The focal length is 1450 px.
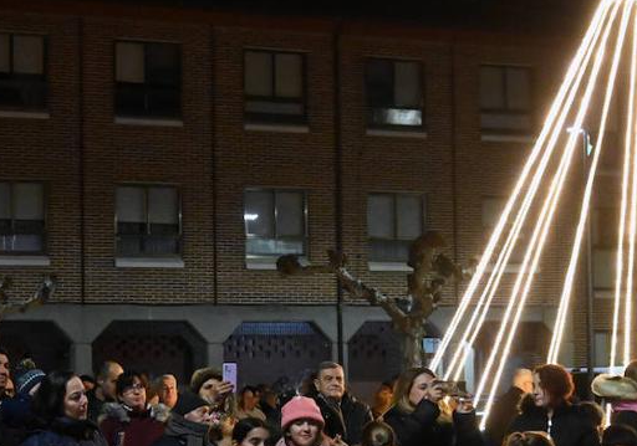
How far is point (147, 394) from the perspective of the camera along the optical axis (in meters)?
11.2

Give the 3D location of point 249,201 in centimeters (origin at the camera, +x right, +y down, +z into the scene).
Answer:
(-153, -47, 3212)

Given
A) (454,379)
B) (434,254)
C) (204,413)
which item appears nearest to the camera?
(204,413)

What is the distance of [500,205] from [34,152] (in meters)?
10.9

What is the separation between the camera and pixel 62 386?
803 cm

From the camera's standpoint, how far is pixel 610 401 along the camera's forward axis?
10455 mm

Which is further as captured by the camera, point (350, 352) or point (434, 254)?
point (350, 352)

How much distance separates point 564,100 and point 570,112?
21.2 metres

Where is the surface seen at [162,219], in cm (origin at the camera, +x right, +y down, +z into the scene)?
(-339, -9, 3139)

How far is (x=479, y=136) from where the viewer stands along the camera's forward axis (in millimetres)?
34162

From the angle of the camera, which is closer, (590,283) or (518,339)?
(590,283)

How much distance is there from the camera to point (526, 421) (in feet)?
31.4

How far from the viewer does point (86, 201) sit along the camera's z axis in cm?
3072

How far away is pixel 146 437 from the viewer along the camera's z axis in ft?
33.8

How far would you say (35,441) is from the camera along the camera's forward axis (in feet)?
26.0

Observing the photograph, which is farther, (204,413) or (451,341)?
(451,341)

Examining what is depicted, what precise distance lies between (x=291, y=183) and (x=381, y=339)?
4410 millimetres

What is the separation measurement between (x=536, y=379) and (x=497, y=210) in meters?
24.8

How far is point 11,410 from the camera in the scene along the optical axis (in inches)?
332

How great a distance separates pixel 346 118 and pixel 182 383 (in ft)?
23.1

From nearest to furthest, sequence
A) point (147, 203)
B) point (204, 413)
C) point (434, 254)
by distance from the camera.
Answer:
1. point (204, 413)
2. point (434, 254)
3. point (147, 203)

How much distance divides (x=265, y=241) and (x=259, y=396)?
19.6 m

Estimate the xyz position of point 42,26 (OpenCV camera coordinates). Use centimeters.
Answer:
(-592, -423, 3096)
